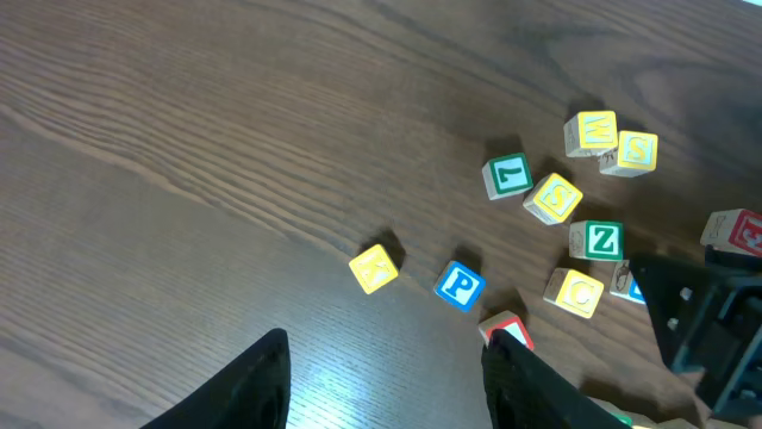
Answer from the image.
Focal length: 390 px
For the block @ 551,201 versus the yellow-faced cube @ 374,269 in the camera frame, the vertical direction is up.
Side of the block @ 551,201 the gripper is on (as seen in the image): left
With respect to the yellow-faced cube @ 374,269, the block @ 551,201 is positioned to the right in the frame.
